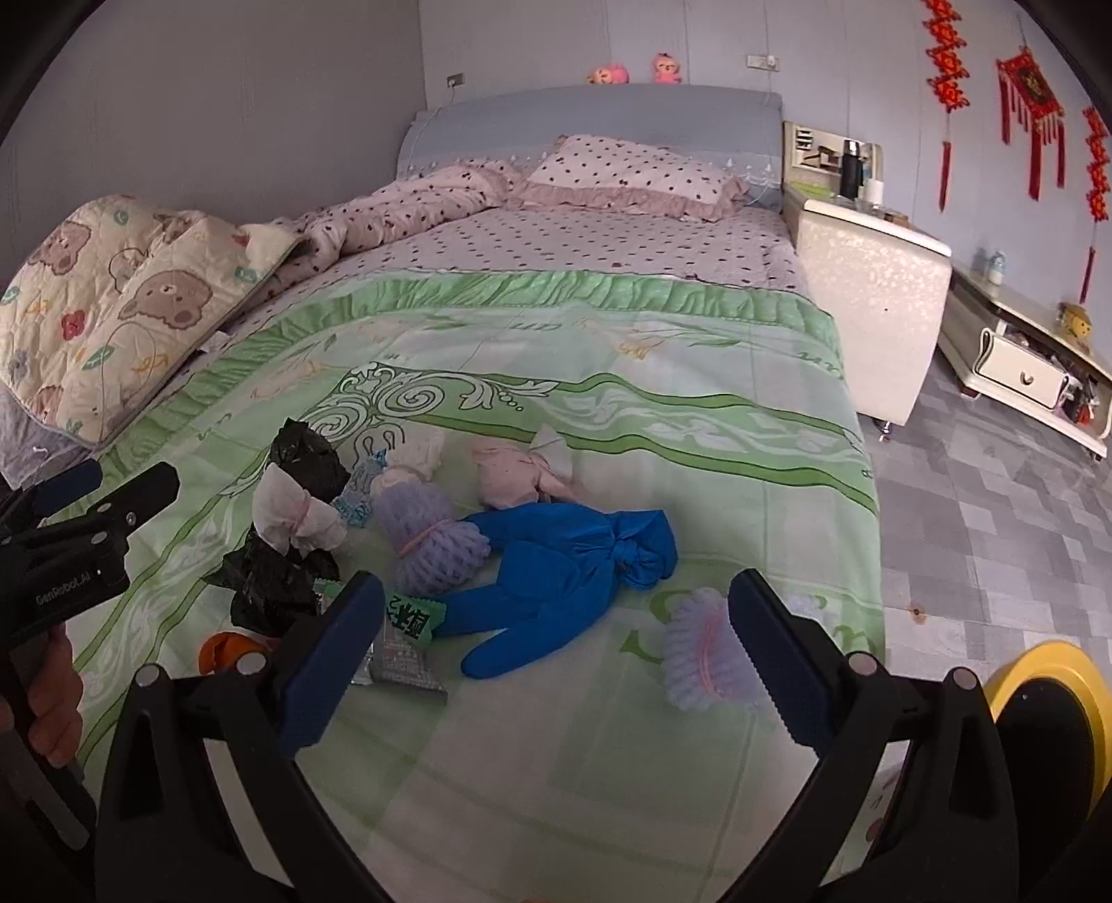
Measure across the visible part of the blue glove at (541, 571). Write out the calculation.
True size: about 13.6 cm
Edges: (447, 611), (666, 519)
Size in pixels = sqrt((666 - 447)^2 + (611 - 519)^2) = 238 px
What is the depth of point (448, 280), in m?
0.740
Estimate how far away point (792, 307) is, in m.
0.534
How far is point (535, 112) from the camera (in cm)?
158.6
